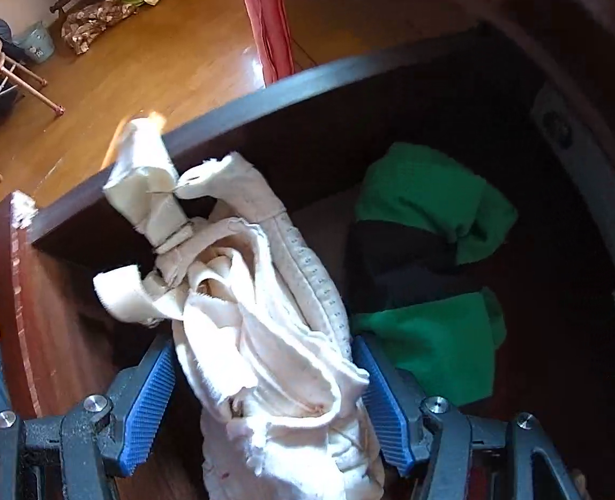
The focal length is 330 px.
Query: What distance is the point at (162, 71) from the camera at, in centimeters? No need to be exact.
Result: It's roughly 109 cm from the lens.
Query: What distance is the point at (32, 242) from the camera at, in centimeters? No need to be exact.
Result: It's roughly 11 cm from the lens.
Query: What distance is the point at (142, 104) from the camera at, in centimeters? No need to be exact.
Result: It's roughly 105 cm from the lens.
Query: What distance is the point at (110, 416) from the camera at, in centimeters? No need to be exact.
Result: It's roughly 6 cm from the lens.
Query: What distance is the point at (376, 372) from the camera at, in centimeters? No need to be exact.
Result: It's roughly 9 cm from the lens.
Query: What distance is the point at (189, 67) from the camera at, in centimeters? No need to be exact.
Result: It's roughly 108 cm from the lens.
